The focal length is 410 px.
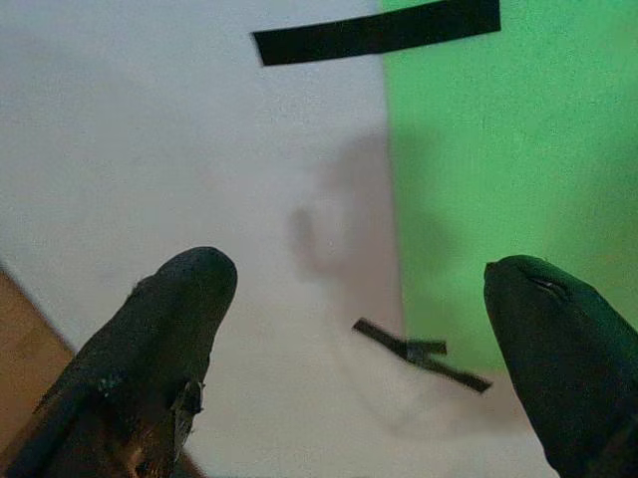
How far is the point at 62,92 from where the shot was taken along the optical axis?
236 millimetres

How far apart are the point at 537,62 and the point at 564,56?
1.1cm

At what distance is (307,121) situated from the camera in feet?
0.72

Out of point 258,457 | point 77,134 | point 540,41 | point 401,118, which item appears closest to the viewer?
point 540,41

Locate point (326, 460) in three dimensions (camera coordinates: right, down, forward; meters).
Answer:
(0.004, 0.251, 0.460)

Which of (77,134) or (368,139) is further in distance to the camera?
(77,134)

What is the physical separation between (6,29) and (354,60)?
19.0cm

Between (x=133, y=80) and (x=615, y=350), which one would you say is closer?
(x=615, y=350)

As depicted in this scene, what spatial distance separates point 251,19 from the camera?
0.639 feet

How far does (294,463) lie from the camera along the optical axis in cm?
48.1

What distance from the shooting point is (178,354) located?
7.1 centimetres

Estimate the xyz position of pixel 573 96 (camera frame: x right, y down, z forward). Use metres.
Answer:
(0.117, -0.068, 0.188)

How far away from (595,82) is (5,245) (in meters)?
0.42

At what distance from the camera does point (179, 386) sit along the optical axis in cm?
7.1

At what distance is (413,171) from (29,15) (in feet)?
0.72

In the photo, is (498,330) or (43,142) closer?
(498,330)

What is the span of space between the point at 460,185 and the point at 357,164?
58 mm

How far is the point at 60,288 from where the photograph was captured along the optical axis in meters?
0.35

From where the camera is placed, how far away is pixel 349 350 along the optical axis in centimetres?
33.0

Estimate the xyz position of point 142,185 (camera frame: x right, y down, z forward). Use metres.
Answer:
(-0.120, -0.036, 0.268)

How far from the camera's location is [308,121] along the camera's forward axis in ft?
0.72

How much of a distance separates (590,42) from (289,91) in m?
0.14

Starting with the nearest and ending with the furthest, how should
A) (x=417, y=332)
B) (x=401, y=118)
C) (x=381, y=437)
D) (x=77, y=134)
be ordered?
(x=401, y=118) → (x=77, y=134) → (x=417, y=332) → (x=381, y=437)
